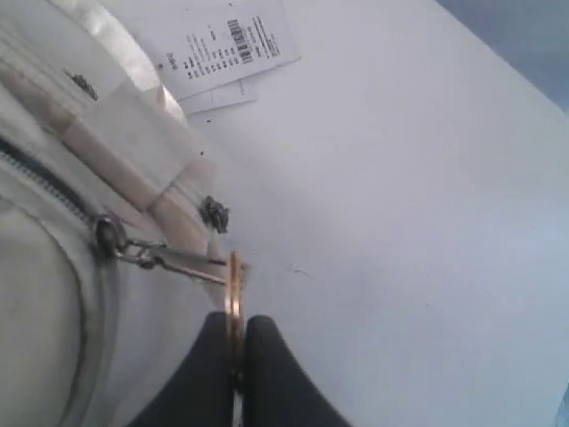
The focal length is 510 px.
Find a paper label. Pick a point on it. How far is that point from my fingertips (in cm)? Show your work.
Where the fingertips would meet: at (239, 355), depth ~ 12.0 cm
Paper label: at (202, 51), depth ~ 34.0 cm
Forward = object depth - fingertip depth = 34.0 - 12.0 = 22.0 cm
Right of the fingertips ~ -2.5 cm
Down from the fingertips ~ -14.2 cm
Straight-line distance = sqrt(forward**2 + right**2 + down**2) = sqrt(22.0**2 + (-2.5)**2 + (-14.2)**2) = 26.3 cm
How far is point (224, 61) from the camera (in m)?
0.345
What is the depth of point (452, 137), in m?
0.400
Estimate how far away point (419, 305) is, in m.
0.390
